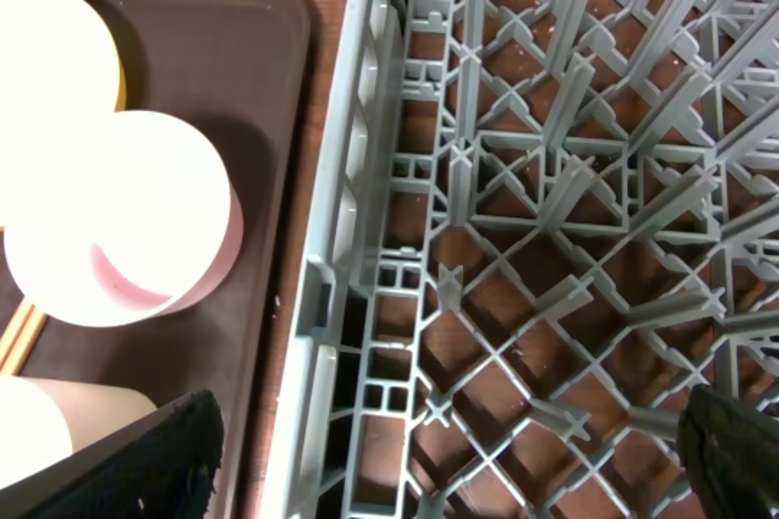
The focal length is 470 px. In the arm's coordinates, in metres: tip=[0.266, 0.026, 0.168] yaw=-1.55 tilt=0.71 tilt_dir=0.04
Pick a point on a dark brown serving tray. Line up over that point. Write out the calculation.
Dark brown serving tray: at (211, 51)
Where the gripper would land: (449, 405)
Gap right in the image: about -0.165 m
Gap up in the image: about 0.232 m
Image right, in the arm's axes = (cos(yaw), sin(yaw)) = (cos(-1.55), sin(-1.55)) = (0.021, -1.000)
Image up, in the arm's axes = (-sin(yaw), cos(yaw)) = (1.000, 0.021)
Move = gap right * image right + gap up * image up = -0.165 * (0.021, -1.000) + 0.232 * (1.000, 0.021) = (0.229, 0.170) m
Target = tip + move = (0.266, 0.026) + (0.229, 0.170) = (0.495, 0.196) m
Length of the move = sqrt(0.229^2 + 0.170^2) = 0.285 m
Lined up before moving (within 0.02 m)? 0.285 >= 0.02, so no
